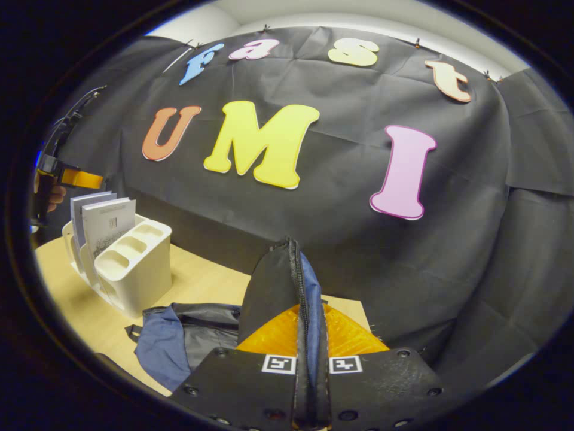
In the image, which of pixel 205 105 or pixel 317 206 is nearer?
pixel 317 206

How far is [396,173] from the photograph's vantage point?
1.596ft

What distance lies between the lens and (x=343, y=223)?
0.55 metres

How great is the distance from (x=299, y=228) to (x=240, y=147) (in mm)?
368

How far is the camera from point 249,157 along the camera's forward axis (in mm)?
613

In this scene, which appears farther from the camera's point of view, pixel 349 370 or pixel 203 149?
pixel 203 149

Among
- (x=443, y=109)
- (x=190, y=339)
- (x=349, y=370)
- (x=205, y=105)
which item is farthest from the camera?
(x=205, y=105)

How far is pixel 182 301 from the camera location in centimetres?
43.2

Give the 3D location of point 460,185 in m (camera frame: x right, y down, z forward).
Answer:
(0.533, -0.126, 0.428)

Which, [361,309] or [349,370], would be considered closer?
[349,370]

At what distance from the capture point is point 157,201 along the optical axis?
704 mm

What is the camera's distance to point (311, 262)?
23.33 inches

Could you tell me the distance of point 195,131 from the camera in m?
0.66

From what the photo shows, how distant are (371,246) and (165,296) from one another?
62.8 cm

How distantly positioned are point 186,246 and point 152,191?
0.32 metres

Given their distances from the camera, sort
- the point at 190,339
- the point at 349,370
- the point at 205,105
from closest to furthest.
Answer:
the point at 349,370 < the point at 190,339 < the point at 205,105

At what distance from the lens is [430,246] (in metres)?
0.47

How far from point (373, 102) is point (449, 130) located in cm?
27.9

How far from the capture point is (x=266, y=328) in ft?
0.31

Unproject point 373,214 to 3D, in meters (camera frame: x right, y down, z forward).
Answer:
(0.244, -0.007, 0.520)

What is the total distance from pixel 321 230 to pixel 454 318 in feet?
2.15

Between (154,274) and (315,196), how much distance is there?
50.3 centimetres

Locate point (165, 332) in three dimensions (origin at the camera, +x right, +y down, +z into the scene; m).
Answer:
(-0.278, 0.274, 0.287)
